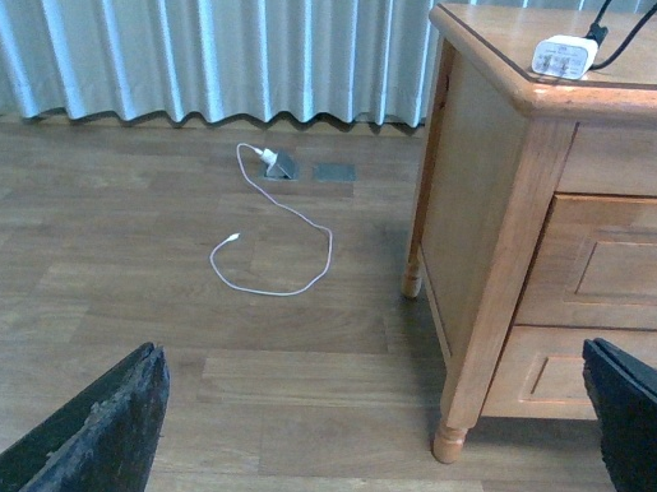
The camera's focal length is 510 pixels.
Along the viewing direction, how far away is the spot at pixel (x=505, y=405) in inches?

23.6 inches.

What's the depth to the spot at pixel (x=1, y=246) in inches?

About 43.3 inches.

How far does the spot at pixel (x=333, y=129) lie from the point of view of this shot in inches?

71.6 inches or so.

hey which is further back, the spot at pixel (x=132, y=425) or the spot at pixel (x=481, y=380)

The spot at pixel (x=481, y=380), I'd say.

